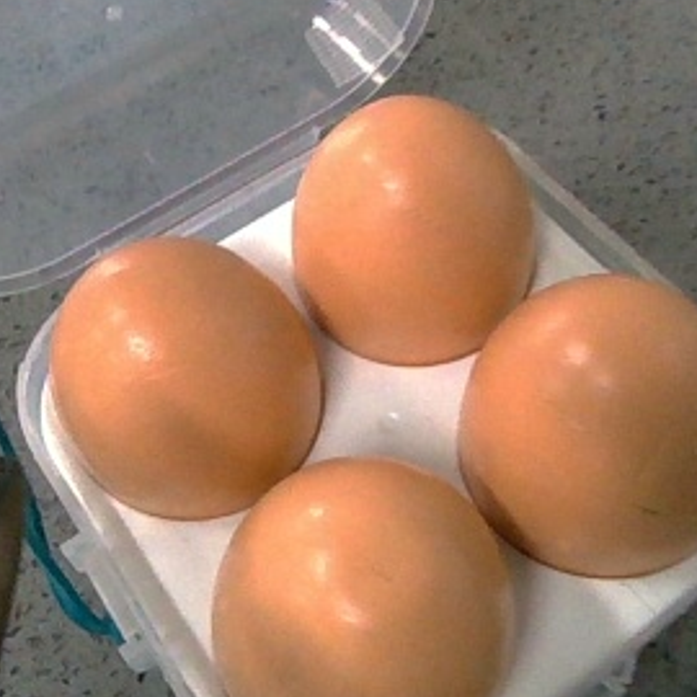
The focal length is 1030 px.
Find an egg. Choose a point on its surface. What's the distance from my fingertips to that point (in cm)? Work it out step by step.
Where the fingertips would meet: pixel (392, 491), depth ≈ 10.0 cm
Egg: pixel (416, 207), depth ≈ 16.4 cm
Forward = object depth − fingertip depth = 16.4 − 10.0 = 6.4 cm
Right of the fingertips ≈ 0.9 cm
Down from the fingertips ≈ -3.1 cm
Distance = √(forward² + right² + down²) = √(6.4² + 0.9² + (-3.1)²) = 7.2 cm
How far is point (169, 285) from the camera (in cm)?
15.5
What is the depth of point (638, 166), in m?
0.237
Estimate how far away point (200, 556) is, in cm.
15.8
